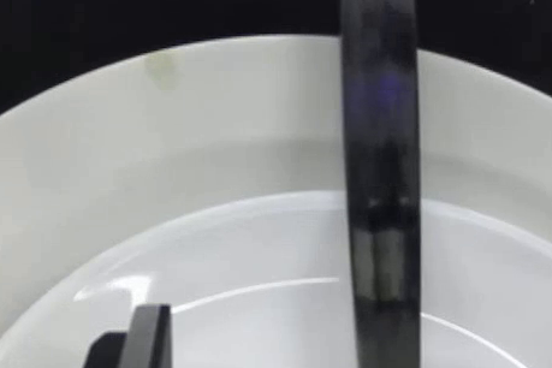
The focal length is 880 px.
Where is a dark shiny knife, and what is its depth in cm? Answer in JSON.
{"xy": [379, 43], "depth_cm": 16.3}
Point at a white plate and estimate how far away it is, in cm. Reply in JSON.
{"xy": [138, 190], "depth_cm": 18.6}
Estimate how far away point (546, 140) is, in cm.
17.8
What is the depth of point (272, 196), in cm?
18.7
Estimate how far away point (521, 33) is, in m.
0.196
